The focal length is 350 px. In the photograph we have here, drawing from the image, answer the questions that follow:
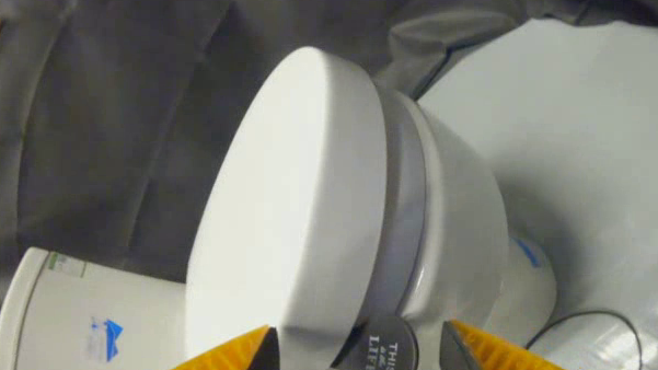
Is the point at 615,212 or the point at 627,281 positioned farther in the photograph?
the point at 615,212

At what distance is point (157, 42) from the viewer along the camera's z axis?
74.4cm

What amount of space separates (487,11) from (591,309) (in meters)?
0.867

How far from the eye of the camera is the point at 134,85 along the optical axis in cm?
78.3

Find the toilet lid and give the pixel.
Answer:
[291, 212]

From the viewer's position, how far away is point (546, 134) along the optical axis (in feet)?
1.899

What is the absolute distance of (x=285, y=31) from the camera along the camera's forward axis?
0.838 metres

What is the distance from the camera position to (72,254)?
92.1 cm

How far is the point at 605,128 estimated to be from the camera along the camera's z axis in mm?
460

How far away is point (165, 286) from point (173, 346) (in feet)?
0.452

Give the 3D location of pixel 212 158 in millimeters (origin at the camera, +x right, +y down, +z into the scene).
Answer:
(-342, -90, 997)

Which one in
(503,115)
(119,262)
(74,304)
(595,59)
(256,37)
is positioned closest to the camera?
(74,304)

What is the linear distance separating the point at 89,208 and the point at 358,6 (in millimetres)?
1022

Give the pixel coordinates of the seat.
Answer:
[406, 212]

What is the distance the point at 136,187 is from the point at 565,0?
1.273m

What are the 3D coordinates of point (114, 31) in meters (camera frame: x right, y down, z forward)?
(-0.547, -0.436, 0.673)

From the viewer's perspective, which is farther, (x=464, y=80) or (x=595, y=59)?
(x=464, y=80)

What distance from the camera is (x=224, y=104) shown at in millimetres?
919

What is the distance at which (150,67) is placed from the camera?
77.5cm
